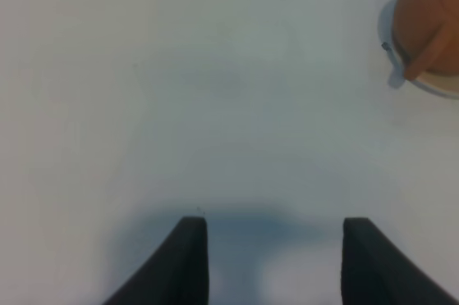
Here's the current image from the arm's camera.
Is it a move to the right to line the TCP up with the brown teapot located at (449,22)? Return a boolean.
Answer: True
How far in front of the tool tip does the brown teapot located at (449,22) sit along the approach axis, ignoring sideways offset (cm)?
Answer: About 24.7 centimeters along the axis.
